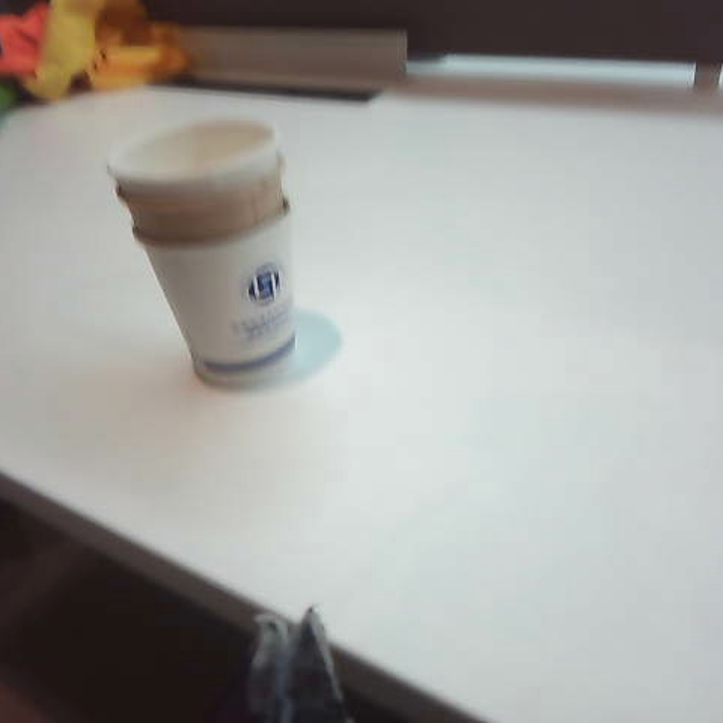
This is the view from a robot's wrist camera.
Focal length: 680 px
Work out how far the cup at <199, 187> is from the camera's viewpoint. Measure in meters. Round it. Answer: Approximately 0.28 meters.
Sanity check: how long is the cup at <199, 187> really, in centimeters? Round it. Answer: Around 13 centimeters, longest side.
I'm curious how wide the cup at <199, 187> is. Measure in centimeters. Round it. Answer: Maybe 6 centimeters.
